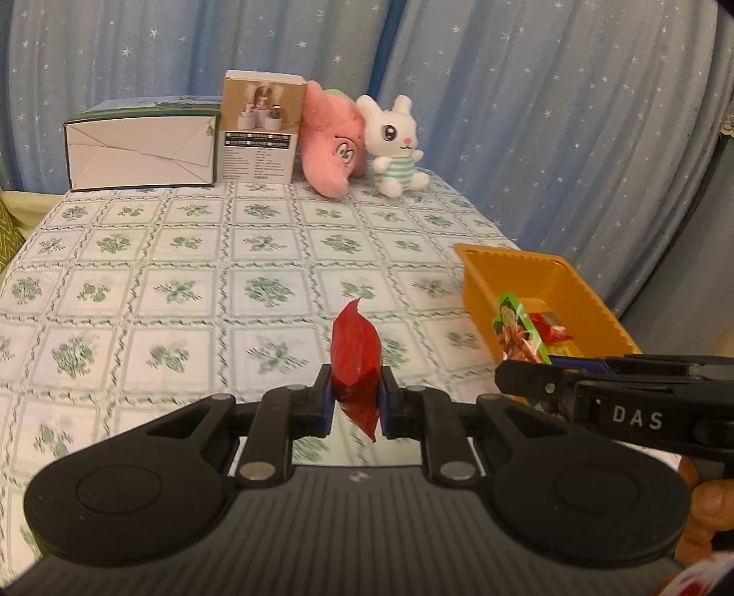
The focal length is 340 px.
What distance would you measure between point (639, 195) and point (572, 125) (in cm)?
37.9

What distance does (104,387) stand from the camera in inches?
8.62

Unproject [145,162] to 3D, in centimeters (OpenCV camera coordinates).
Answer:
(-33.4, -20.1, 43.7)

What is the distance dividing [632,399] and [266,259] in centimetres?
37.4

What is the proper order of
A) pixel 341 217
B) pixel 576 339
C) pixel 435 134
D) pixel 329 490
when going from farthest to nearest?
pixel 435 134 → pixel 341 217 → pixel 576 339 → pixel 329 490

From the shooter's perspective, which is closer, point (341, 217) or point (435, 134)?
point (341, 217)

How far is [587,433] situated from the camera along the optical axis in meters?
0.063

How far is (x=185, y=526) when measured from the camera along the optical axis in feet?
0.135

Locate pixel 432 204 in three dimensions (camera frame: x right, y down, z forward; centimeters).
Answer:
(14.3, -16.4, 63.2)

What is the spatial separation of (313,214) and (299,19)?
518 millimetres

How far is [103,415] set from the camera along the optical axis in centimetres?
20.2

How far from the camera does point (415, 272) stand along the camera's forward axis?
1.447 feet

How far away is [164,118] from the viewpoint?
1.337ft

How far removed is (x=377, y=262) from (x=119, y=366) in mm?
319

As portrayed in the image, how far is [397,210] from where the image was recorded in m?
0.578

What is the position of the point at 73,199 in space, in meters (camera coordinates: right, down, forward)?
(-0.461, -0.147, 0.397)

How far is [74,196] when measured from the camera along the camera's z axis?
402 millimetres

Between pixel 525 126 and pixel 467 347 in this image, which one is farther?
pixel 525 126

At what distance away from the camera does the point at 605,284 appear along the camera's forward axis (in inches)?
40.25

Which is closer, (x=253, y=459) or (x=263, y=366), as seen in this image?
(x=253, y=459)

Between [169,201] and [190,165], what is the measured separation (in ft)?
0.230

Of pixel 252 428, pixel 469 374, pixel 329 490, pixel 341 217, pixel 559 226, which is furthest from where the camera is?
pixel 559 226

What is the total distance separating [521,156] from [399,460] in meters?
0.883
